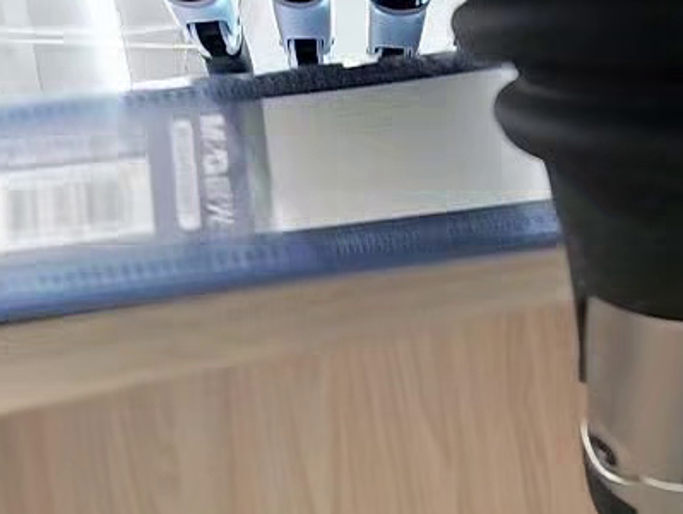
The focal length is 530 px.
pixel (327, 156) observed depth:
11.9 cm.
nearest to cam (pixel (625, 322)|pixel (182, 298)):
Pixel (625, 322).
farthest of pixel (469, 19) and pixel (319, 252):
Pixel (319, 252).
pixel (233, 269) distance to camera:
11.6 cm.
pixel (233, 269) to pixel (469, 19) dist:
7.3 cm.
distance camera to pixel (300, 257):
11.9 cm.
